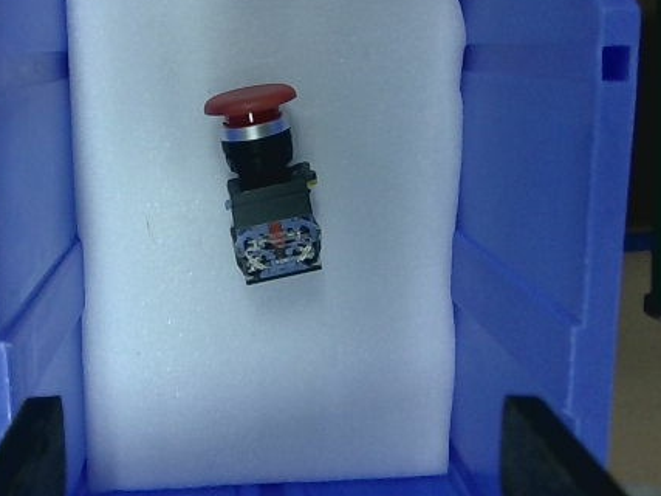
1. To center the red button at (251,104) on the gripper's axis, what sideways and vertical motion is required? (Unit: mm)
It's 6 millimeters left and 62 millimeters up.
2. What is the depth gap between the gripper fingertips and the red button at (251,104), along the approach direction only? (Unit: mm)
Approximately 127 millimeters.
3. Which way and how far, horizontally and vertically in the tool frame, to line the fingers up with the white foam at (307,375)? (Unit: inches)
You'd move 0.8 inches right and 2.6 inches down.
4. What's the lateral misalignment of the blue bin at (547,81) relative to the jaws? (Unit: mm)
It's 92 millimeters right.
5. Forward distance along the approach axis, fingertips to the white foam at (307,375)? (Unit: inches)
Approximately 6.7 inches.
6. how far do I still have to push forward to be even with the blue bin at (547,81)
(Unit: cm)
Estimated 8.9 centimeters.
